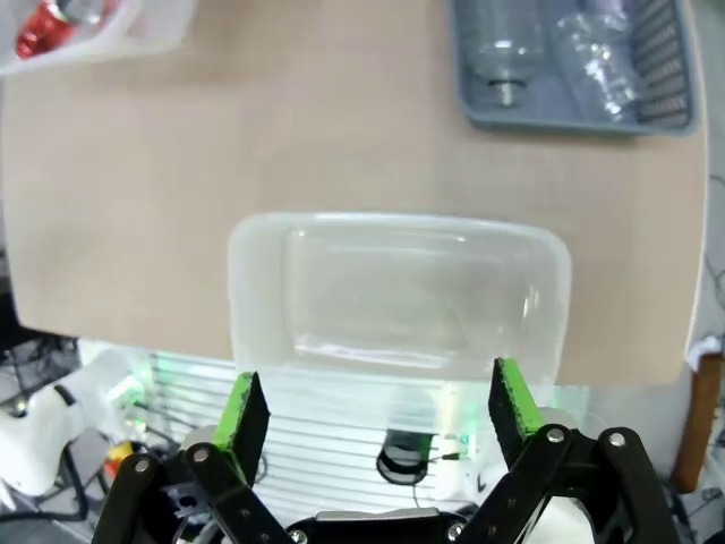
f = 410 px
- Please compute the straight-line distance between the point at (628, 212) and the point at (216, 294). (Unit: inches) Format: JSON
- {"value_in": 20.5}
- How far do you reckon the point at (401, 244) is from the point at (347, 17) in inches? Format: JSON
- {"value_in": 11.0}
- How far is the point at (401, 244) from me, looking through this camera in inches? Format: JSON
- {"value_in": 18.0}
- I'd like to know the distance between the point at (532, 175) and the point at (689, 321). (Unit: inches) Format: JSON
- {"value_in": 11.0}
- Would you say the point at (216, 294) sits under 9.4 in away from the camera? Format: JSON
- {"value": false}
